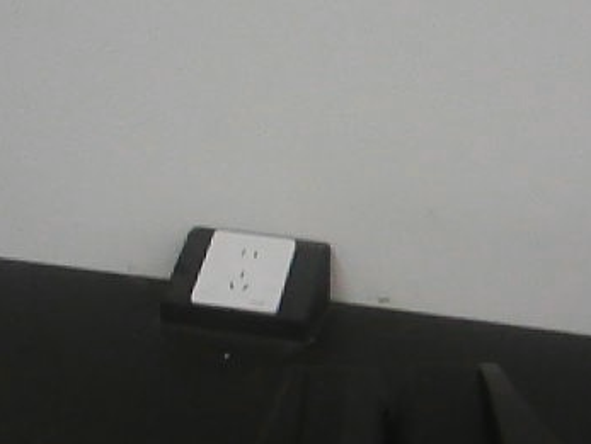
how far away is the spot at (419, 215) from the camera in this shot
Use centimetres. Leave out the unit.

80.0

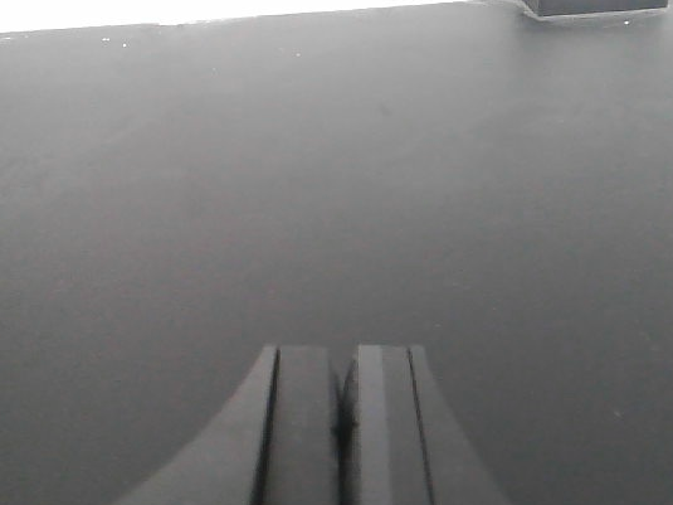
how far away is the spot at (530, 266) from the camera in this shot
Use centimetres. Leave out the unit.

34.8

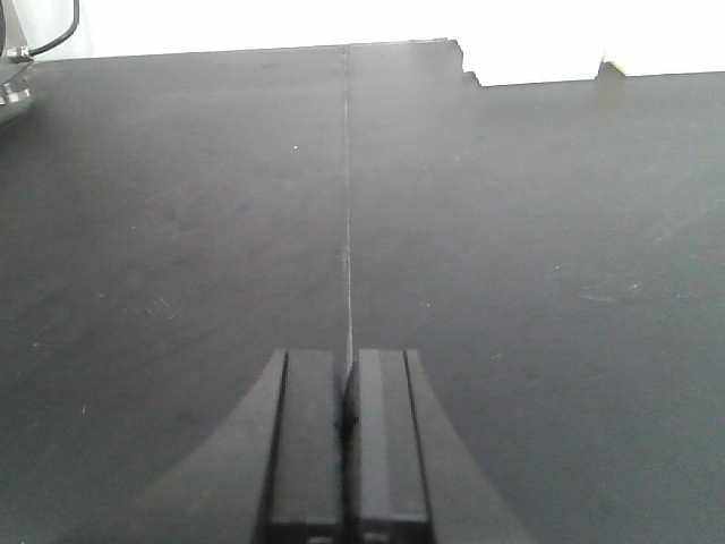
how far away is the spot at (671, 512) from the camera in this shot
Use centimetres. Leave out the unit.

22.2

